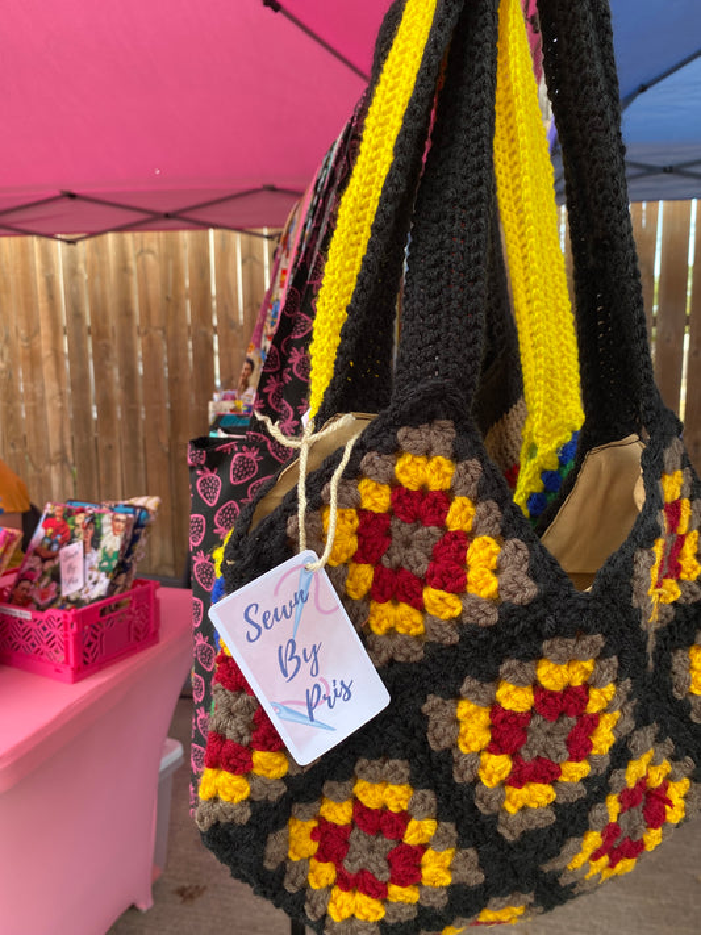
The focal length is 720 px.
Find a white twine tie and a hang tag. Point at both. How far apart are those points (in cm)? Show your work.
White twine tie: at (301, 480), depth ≈ 32.4 cm
Hang tag: at (301, 658), depth ≈ 32.8 cm
Difference in the image plane ≈ 8.1 cm
Depth difference = 32.8 - 32.4 = 0.4 cm
Distance = √(difference in the image plane² + depth difference²) = √(8.1² + 0.4²) = 8.1 cm
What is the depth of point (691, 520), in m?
0.393
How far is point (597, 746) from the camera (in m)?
0.349
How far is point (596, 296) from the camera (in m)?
0.410
